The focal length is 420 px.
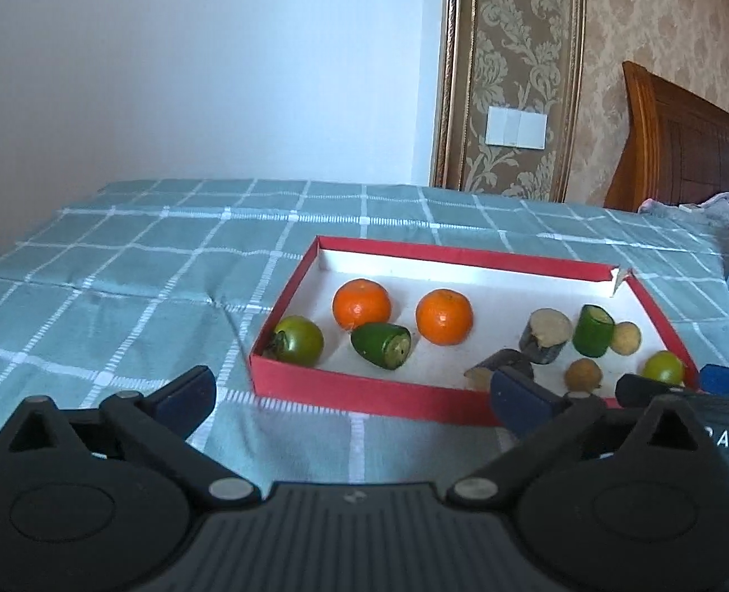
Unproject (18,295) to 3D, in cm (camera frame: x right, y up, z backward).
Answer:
(-35.1, -0.7, -31.7)

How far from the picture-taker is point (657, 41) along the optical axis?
36.10 inches

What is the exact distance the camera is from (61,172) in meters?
0.76

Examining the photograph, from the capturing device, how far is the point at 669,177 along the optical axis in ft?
3.31

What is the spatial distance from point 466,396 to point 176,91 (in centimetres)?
85.6

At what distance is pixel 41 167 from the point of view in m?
0.73

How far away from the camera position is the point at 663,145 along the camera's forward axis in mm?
962

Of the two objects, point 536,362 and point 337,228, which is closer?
point 536,362

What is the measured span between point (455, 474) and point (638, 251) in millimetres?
504

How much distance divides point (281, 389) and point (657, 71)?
4.828 ft

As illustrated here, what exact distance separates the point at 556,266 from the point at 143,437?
1.299 feet

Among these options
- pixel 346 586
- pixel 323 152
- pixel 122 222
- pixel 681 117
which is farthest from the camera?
pixel 681 117

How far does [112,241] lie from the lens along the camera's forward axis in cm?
43.8

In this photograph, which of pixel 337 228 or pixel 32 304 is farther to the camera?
pixel 337 228

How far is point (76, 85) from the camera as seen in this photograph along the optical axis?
67.2cm

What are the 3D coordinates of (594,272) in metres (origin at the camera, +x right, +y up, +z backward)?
(0.237, 0.021, -0.383)

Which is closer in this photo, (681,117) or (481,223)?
(481,223)

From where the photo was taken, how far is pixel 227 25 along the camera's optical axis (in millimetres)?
707

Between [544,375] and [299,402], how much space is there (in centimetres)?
17.9

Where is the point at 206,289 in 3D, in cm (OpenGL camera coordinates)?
(-14.4, 0.5, -36.4)

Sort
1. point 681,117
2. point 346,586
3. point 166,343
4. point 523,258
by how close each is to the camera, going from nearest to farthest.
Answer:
point 346,586 → point 166,343 → point 523,258 → point 681,117

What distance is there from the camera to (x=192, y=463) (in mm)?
68

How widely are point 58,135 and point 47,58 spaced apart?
190 mm
